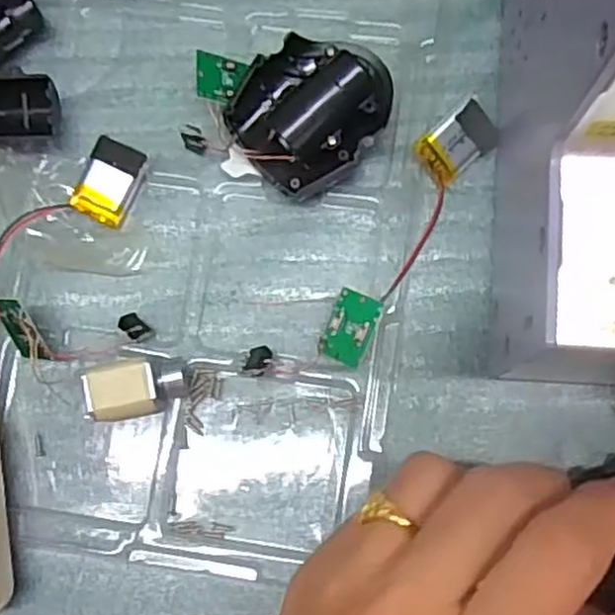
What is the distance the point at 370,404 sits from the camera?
258 millimetres

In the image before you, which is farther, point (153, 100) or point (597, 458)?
point (153, 100)

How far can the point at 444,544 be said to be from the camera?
0.18 m

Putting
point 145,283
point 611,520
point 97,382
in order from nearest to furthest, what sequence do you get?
1. point 611,520
2. point 97,382
3. point 145,283

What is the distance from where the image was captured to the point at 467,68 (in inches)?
11.40

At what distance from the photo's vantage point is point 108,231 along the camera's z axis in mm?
281

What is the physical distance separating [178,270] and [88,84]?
0.279ft

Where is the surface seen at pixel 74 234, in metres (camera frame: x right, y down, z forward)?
(-0.090, -0.028, 0.279)

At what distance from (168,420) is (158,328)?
0.122ft

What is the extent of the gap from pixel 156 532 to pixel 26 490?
0.177ft

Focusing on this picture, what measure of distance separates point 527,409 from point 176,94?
18.4cm

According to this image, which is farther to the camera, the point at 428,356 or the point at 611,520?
the point at 428,356

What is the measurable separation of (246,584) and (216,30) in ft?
0.71

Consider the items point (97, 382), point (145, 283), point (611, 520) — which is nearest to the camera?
point (611, 520)

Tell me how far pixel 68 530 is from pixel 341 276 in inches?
5.53

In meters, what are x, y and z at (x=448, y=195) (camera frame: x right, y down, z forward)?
(0.055, -0.043, 0.282)

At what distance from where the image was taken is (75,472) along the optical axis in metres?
0.27

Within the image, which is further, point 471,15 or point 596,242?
point 471,15

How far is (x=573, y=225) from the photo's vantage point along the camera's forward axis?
19.4 centimetres

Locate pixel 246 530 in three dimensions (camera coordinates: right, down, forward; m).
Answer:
(-0.022, 0.082, 0.258)

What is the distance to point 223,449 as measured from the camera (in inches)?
10.37

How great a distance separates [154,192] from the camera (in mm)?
282

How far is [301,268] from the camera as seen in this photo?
0.28 metres
